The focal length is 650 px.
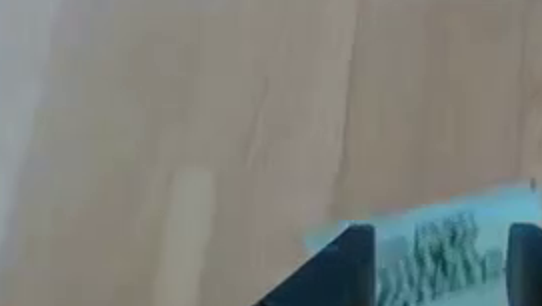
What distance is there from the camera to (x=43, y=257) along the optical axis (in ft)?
0.621

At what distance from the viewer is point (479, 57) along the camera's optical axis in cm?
17.0

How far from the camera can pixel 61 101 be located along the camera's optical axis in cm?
20.4

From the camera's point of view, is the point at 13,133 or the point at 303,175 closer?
the point at 303,175

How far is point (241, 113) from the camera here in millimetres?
185

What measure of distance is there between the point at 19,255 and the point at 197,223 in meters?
0.052

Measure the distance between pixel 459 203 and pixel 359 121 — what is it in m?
0.035

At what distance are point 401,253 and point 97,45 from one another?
11.3 centimetres

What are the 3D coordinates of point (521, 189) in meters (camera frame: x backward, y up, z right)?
(-0.152, -0.009, 0.062)

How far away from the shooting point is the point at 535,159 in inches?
6.19

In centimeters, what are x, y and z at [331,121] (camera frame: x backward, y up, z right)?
(-17.7, 0.9, 1.7)

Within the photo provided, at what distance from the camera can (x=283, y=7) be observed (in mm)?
193

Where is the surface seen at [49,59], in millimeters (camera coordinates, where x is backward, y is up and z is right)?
(-210, 29, -66)

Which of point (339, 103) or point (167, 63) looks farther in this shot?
point (167, 63)

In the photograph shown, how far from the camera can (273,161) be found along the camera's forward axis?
0.178 metres

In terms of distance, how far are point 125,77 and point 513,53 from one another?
0.112 m

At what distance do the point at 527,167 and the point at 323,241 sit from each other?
0.056 m

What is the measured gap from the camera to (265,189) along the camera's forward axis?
176mm

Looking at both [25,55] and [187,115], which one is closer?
[187,115]

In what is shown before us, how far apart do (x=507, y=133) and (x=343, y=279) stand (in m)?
0.094

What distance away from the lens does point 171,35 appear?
0.657 ft
